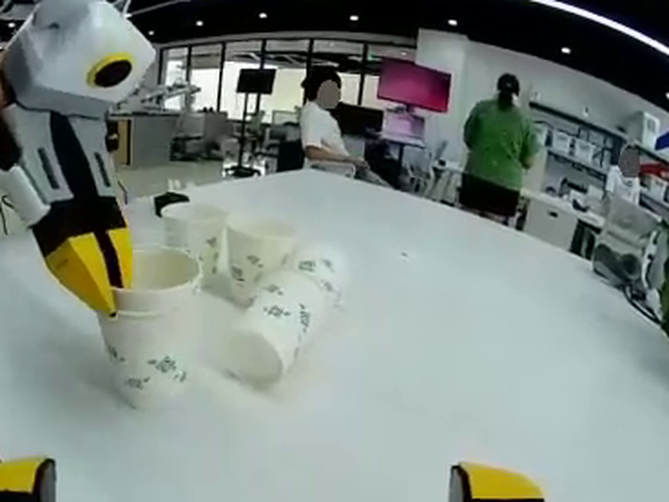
Give me the range from the camera to the spot at pixel (x=432, y=428). Answer: 27.7 centimetres
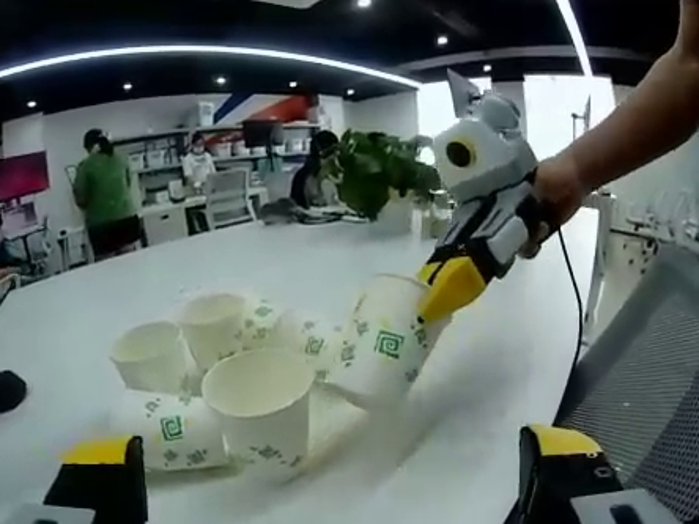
Give me the range from the camera to the spot at pixel (x=183, y=188). Answer: 458.4 centimetres
